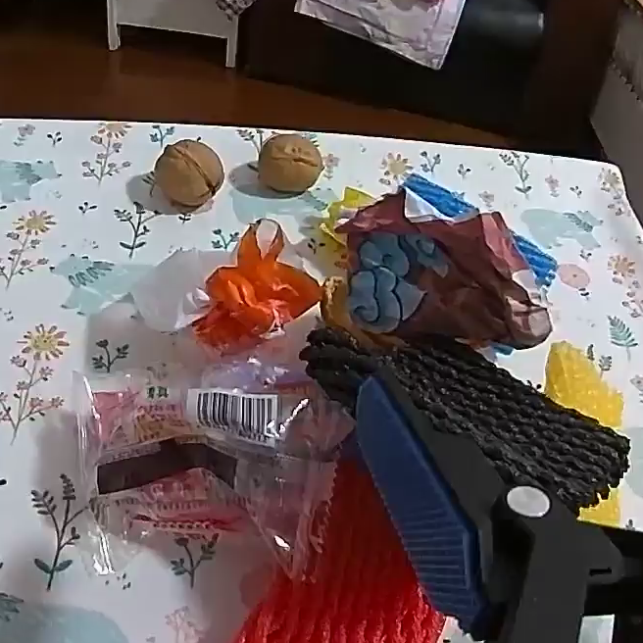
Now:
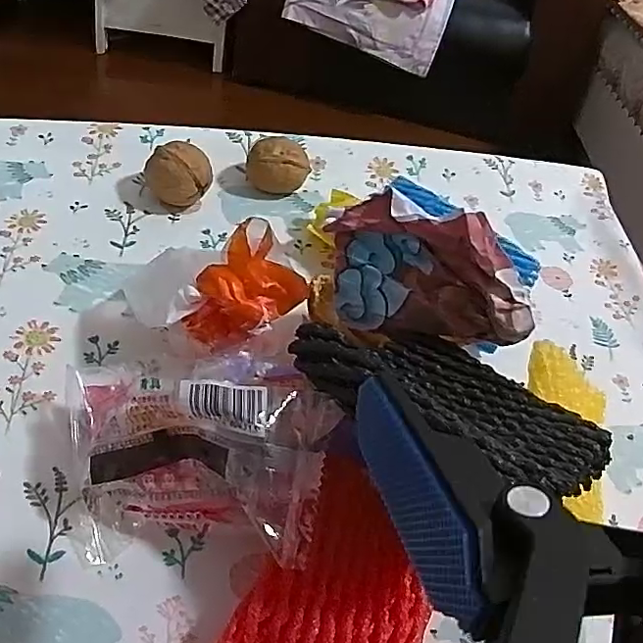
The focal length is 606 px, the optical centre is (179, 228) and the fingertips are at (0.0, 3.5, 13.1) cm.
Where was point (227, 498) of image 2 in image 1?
[237, 508]
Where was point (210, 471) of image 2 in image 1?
[219, 481]
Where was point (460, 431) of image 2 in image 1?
[473, 438]
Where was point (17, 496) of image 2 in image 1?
[24, 504]
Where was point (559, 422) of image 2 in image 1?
[576, 429]
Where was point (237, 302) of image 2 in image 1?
[247, 306]
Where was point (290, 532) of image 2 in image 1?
[300, 543]
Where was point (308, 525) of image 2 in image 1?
[319, 537]
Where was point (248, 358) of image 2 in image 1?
[257, 365]
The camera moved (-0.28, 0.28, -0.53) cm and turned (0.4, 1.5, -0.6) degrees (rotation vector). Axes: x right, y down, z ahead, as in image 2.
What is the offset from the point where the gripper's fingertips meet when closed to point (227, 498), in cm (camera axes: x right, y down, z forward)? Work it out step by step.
In image 1: (237, 508)
Lens distortion: too large to triangulate
Depth by eye ≈ 18.2 cm
Right of the camera ≈ 1.6 cm
Down from the camera ≈ 8.7 cm
From the fingertips = (right, down, depth) − fingertips = (1.6, 8.7, 18.2) − (0.0, 3.5, 13.1) = (1.6, 5.2, 5.1) cm
Is that point where the fingertips would close? no
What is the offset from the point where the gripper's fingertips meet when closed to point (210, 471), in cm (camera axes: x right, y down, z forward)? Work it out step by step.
In image 1: (219, 481)
Lens distortion: too large to triangulate
Depth by eye ≈ 18.5 cm
Right of the camera ≈ 1.0 cm
Down from the camera ≈ 7.9 cm
From the fingertips = (right, down, depth) − fingertips = (1.0, 7.9, 18.5) − (0.0, 3.5, 13.1) = (1.0, 4.4, 5.4) cm
Is that point where the fingertips would close? no
